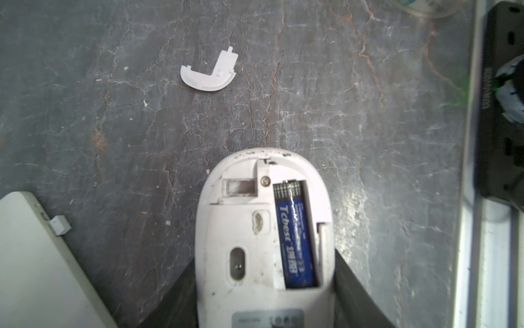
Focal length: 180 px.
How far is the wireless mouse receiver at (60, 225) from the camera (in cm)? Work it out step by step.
Actual size ~ 1.7 cm
Edges: (54, 216), (65, 233)
Apparent size = sqrt((65 - 54)**2 + (233 - 216)**2) = 20 px
Distance from the camera = focal length * actual size / apparent size = 180 * 1.7 / 20 = 15.3 cm
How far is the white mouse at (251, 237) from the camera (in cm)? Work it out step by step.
Actual size ~ 5.3 cm
Edges: (194, 237), (333, 237)
Apparent size = 333 - 194 = 139 px
Distance from the camera = focal length * actual size / apparent size = 180 * 5.3 / 139 = 6.9 cm
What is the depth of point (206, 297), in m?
0.06
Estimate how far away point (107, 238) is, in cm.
15.6
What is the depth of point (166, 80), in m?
0.19
